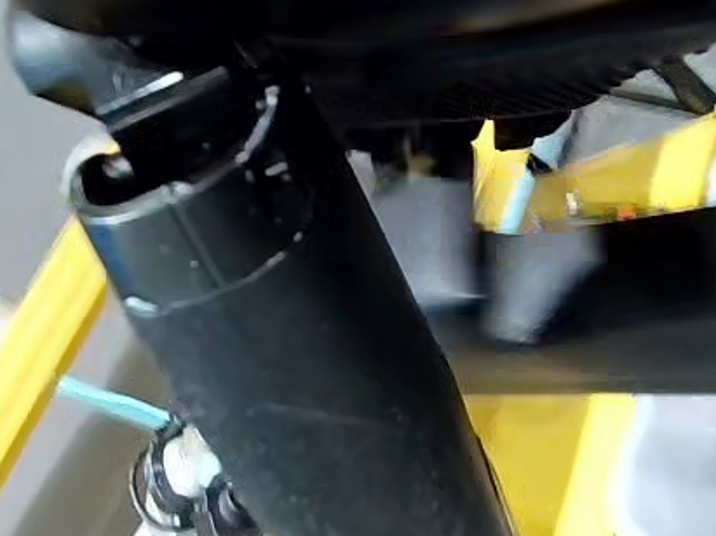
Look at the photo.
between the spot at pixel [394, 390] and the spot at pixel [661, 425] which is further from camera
the spot at pixel [661, 425]
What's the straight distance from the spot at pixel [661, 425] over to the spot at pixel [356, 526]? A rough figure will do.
0.52 m
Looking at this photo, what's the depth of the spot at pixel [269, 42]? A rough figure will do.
0.06 m
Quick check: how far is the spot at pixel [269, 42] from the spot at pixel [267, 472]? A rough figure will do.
0.06 m
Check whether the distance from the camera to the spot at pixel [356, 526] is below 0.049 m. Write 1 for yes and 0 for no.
0
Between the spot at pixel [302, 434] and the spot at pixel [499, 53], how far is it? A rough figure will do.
0.06 m
